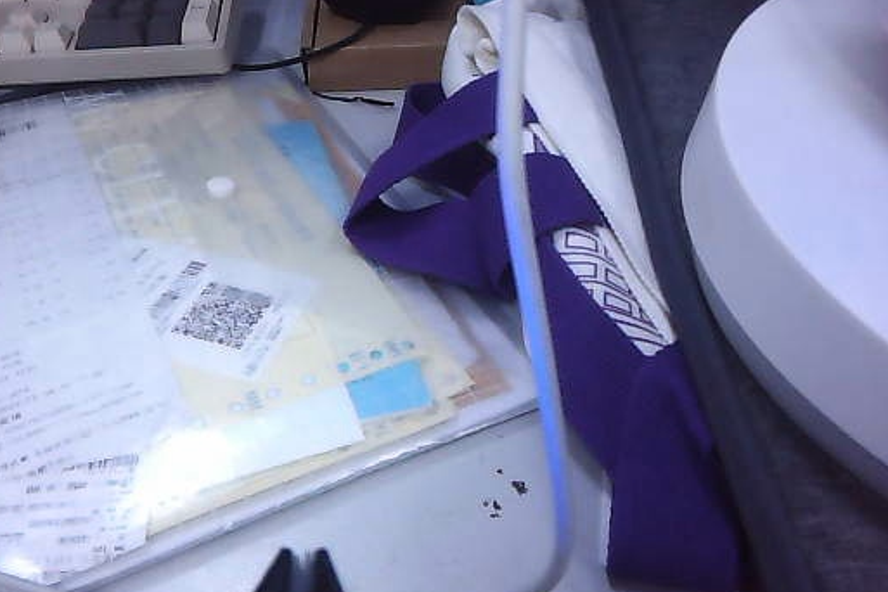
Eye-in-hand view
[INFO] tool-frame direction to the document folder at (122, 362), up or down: down
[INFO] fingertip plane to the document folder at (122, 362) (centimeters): 15
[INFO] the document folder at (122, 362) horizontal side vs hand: left
